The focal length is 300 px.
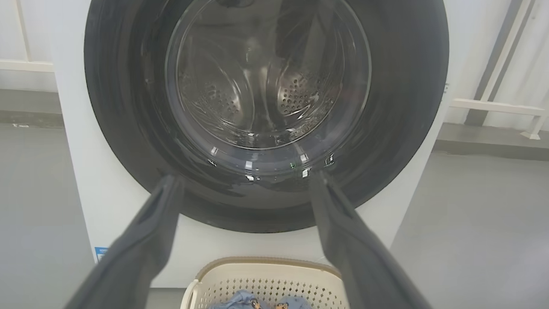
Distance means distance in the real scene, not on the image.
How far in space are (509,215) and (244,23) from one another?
115.4cm

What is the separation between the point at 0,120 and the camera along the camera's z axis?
3.814ft

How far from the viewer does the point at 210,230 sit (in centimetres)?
53.9

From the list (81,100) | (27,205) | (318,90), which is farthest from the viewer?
(27,205)

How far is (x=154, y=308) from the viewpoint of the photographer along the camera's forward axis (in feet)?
1.898

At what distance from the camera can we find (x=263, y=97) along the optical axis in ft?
1.568

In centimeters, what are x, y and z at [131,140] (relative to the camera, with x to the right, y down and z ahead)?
(-20.5, -2.0, 41.1)

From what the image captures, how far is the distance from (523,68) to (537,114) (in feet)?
0.841

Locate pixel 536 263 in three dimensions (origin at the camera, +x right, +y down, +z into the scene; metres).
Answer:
(0.741, 0.310, 0.870)

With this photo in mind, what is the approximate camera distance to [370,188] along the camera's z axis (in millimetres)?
484

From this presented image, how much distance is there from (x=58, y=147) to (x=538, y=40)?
2.138 meters

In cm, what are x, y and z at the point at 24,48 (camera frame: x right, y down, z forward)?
(-103.4, -44.0, 113.2)

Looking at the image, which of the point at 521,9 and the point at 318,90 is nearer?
the point at 318,90

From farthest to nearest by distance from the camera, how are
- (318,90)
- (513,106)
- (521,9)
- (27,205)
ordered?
(513,106) > (521,9) > (27,205) > (318,90)

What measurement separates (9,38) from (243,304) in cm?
140.4

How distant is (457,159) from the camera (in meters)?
1.431

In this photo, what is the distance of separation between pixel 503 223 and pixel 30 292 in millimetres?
1345

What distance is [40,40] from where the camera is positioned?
3.736ft

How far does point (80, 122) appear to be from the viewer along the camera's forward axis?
16.28 inches

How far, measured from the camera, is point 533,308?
2.394 ft

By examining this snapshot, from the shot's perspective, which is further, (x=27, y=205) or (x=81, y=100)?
(x=27, y=205)

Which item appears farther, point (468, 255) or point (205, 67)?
point (468, 255)

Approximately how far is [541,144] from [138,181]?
1850 mm
